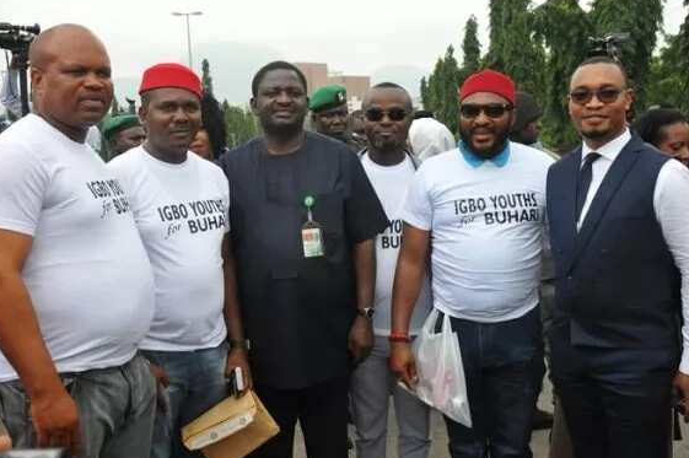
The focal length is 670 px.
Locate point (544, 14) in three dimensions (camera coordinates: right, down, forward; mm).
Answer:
(9238, -9918, 31026)

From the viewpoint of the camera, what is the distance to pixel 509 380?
9.55 ft

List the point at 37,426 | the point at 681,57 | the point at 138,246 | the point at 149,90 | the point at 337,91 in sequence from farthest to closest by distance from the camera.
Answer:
the point at 681,57 > the point at 337,91 > the point at 149,90 > the point at 138,246 > the point at 37,426

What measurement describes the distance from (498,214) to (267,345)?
1.14m

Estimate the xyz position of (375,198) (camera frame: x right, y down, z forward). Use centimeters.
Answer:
(14, -14, 299)

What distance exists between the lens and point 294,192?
2.88 m

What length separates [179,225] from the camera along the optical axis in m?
2.67

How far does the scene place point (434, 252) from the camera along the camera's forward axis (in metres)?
3.01

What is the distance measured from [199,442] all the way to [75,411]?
2.55 ft

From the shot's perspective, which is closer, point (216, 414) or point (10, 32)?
point (216, 414)

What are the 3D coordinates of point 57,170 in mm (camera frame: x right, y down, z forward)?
(-898, -184, 2094)

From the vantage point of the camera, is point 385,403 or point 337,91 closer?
point 385,403

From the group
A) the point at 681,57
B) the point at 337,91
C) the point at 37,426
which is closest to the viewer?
the point at 37,426

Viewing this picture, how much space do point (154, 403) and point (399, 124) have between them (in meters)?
1.71

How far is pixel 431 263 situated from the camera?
3.05 m

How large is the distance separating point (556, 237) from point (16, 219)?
1.94 meters

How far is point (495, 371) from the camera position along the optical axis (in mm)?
2923

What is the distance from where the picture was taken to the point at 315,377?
2.89m

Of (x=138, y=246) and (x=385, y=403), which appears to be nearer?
(x=138, y=246)

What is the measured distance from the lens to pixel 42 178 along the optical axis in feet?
6.68

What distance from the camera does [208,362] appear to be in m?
2.79

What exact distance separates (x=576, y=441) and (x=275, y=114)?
1.88 m

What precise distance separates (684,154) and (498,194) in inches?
51.6
